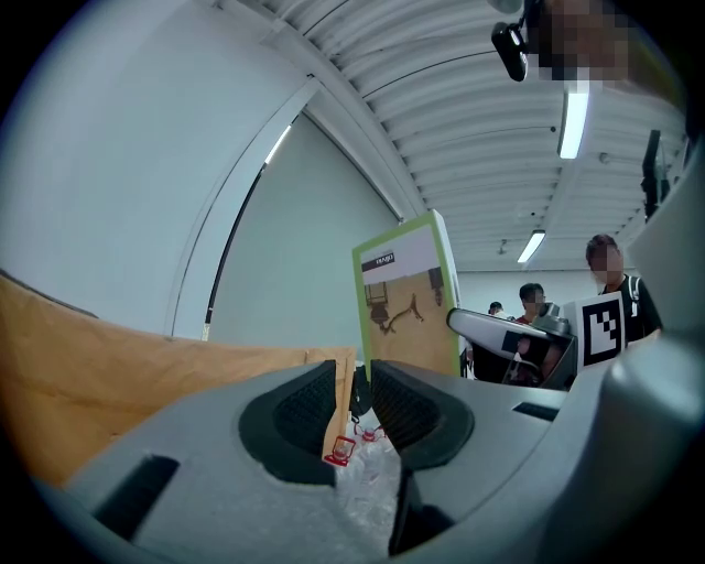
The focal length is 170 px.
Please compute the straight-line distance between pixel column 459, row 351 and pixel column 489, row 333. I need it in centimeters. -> 4.7
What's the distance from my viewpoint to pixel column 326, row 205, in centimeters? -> 113.3
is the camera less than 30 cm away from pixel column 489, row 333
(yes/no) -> Yes
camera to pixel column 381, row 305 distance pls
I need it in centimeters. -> 25.0
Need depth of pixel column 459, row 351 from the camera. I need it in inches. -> 6.5
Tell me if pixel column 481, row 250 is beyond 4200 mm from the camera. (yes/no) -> No
